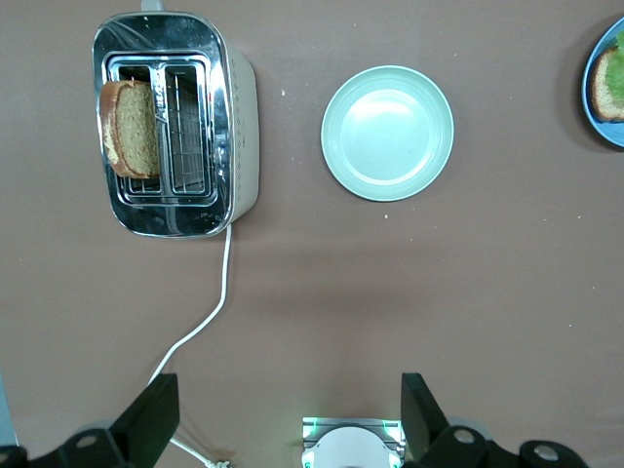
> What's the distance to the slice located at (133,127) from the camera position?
About 16.1 in
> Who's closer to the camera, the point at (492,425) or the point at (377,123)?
The point at (377,123)
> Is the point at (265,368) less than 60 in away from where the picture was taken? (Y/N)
Y
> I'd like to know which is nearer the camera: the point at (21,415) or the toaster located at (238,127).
The toaster located at (238,127)
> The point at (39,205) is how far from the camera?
About 25.1 in
